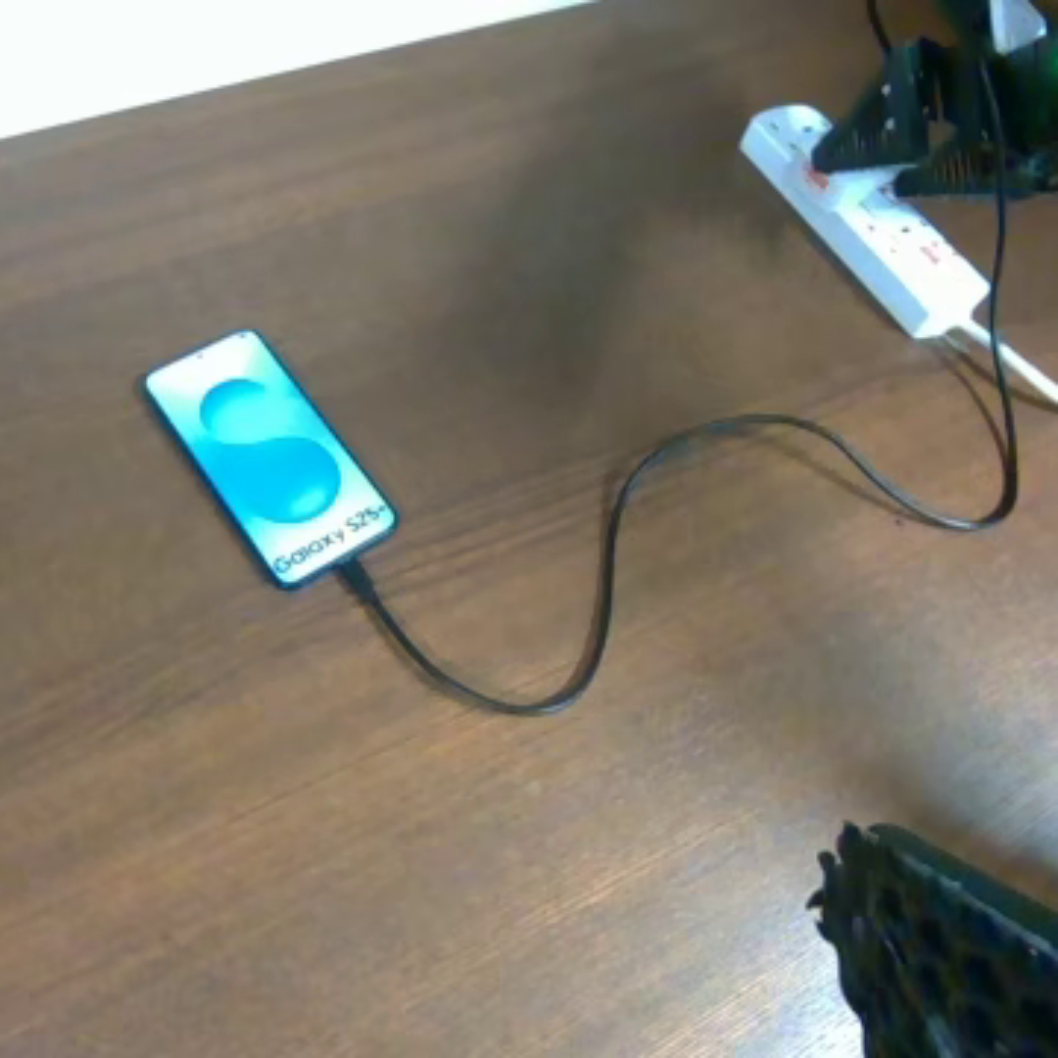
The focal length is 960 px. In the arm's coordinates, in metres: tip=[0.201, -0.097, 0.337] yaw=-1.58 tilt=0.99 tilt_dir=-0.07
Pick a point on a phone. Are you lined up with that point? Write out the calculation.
Phone: at (298, 495)
Spot straight below the gripper: (328, 1038)
Gap right in the picture: about -0.027 m
Gap up in the picture: about 0.261 m
Picture right, in the arm's axes = (cos(yaw), sin(yaw)) = (cos(-1.58), sin(-1.58)) = (-0.009, -1.000)
Picture up, in the arm's axes = (-sin(yaw), cos(yaw)) = (1.000, -0.009)
Move = gap right * picture right + gap up * picture up = -0.027 * (-0.009, -1.000) + 0.261 * (1.000, -0.009) = (0.261, 0.025) m
New position = tip + move = (0.201, -0.097) + (0.261, 0.025) = (0.462, -0.072) m
Distance to move = sqrt(0.261^2 + 0.025^2) = 0.262 m
Lined up (within 0.02 m)? 0.262 >= 0.02, so no
